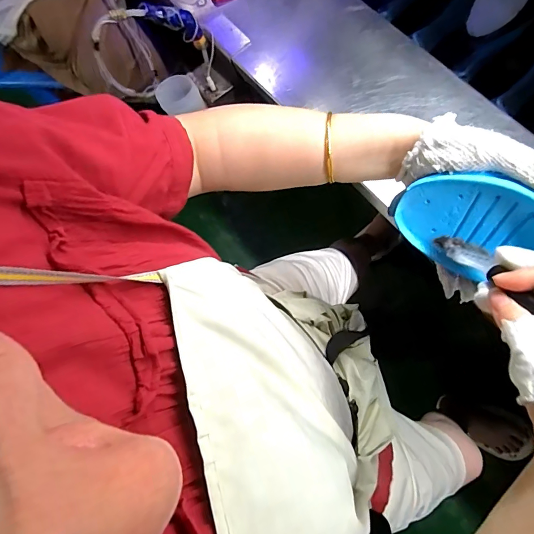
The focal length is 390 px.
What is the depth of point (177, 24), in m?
0.62
